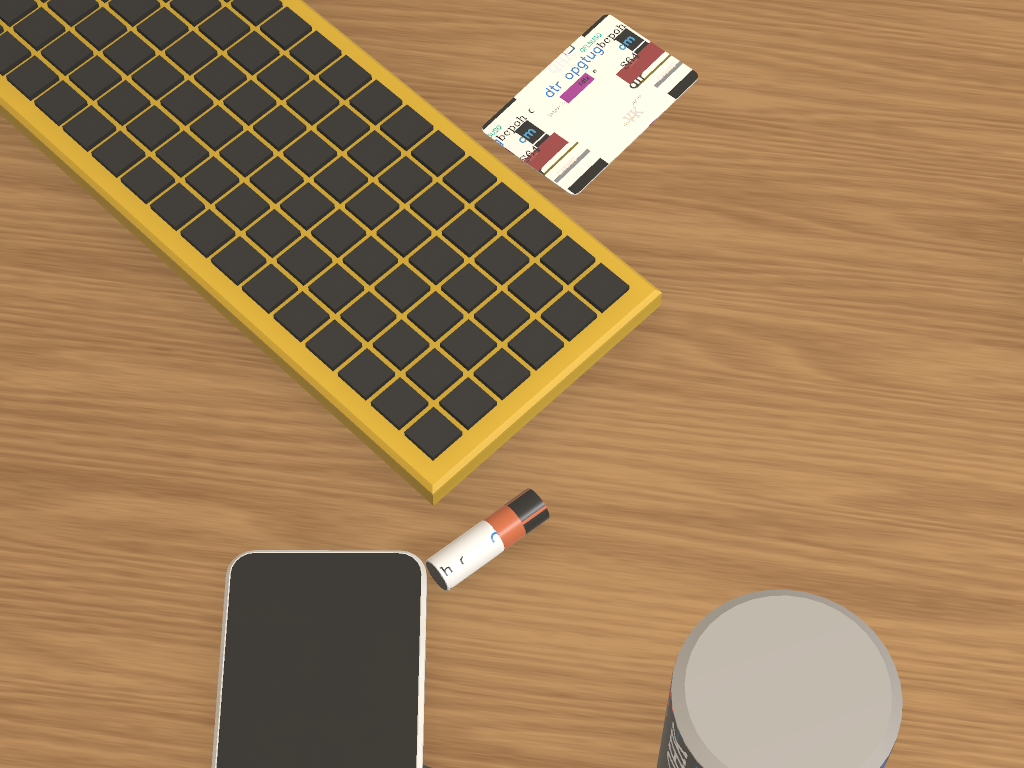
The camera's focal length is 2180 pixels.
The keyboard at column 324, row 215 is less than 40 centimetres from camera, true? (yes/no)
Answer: No
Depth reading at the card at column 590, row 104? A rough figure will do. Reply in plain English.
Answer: The card at column 590, row 104 has a depth from the camera of 95 centimetres.
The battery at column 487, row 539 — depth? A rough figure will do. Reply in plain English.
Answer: Relative to the camera, the battery at column 487, row 539 sits at a depth of 83 centimetres.
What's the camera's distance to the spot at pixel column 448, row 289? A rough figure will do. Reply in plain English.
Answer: From the lens, the spot at pixel column 448, row 289 is about 88 centimetres away.
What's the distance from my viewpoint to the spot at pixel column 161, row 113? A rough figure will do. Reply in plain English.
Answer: Looking through the camera, the spot at pixel column 161, row 113 is about 92 centimetres away.
